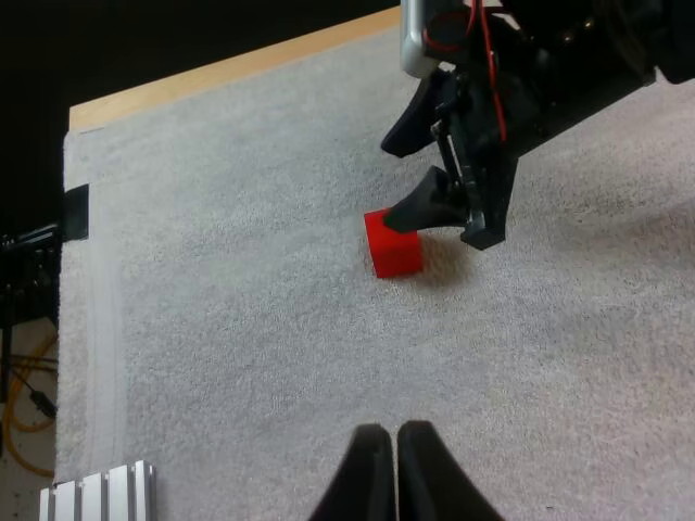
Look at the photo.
### is point (630, 232) behind point (345, 113) depth-wise
Yes or no?
no

### What's the camera's distance to point (148, 145) (cm)? A rough figure will do.
~69 centimeters

### depth from camera for point (530, 492)
[cm] A rough figure will do.
~42 centimeters

### Point (237, 258) or point (607, 490): which one is farther away from the camera?
point (237, 258)

### How far away does point (572, 345) sit from the point where this was shot (cm)? A rough figure will do.
~47 centimeters

### Distance between point (607, 490) and point (148, 145) please
[cm] A rough figure will do.
~53 centimeters

